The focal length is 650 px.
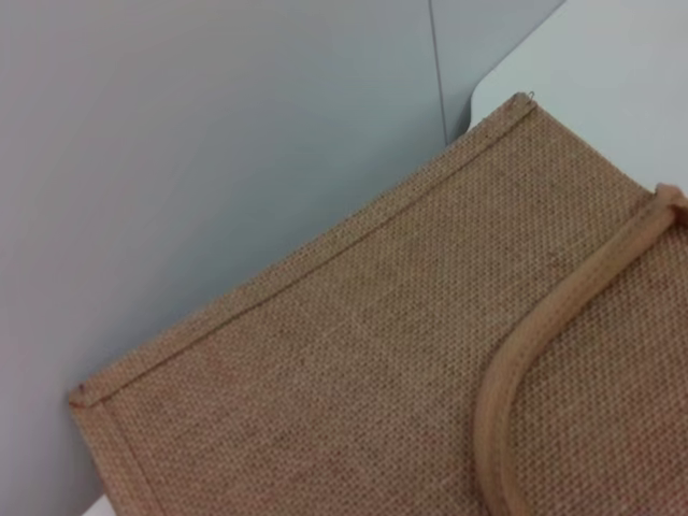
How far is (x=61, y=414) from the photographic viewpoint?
266 mm

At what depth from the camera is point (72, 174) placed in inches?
9.32

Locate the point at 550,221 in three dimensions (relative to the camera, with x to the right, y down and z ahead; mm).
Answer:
(87, -16, 269)

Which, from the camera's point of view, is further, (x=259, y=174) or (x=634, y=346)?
(x=259, y=174)

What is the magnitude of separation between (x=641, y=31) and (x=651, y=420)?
0.912ft

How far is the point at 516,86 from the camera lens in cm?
39.3

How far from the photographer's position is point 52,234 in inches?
9.42

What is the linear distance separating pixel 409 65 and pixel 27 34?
0.202 metres

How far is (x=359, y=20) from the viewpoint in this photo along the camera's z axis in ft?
1.014

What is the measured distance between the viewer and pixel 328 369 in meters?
0.248

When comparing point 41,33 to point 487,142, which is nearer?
point 41,33

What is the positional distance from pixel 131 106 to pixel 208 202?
0.182 feet

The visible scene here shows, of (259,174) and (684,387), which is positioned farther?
(259,174)

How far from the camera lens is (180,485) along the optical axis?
0.760ft

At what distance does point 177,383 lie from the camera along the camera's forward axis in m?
0.255

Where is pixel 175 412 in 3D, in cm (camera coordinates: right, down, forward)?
(-6.1, 5.7, 24.8)

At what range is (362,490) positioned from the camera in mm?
218

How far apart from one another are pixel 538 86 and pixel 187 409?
0.898 feet

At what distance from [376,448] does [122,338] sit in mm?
119

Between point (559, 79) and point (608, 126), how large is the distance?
0.175ft

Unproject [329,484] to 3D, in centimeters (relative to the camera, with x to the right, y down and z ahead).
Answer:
(-0.2, 7.5, 22.1)
